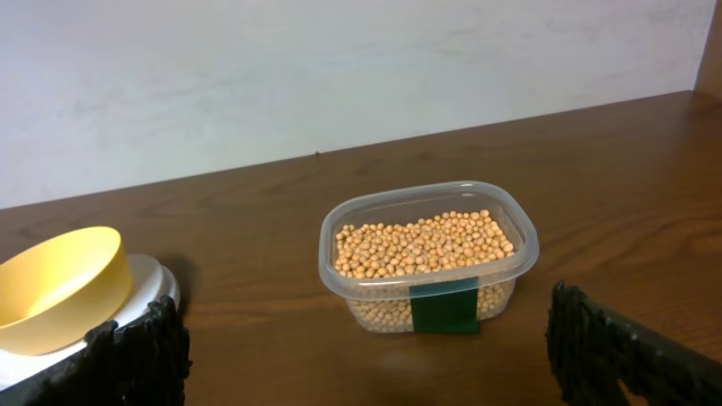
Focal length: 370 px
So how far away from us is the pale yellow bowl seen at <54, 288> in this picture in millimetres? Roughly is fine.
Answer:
Roughly 335 mm.
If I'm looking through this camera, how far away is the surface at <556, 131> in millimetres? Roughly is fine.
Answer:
Roughly 549 mm.
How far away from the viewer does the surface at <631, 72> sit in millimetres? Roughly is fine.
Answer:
Roughly 580 mm.
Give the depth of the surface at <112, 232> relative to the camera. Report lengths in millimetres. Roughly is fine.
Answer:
Roughly 334 mm.
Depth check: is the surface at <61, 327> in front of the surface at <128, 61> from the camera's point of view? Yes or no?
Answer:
Yes.
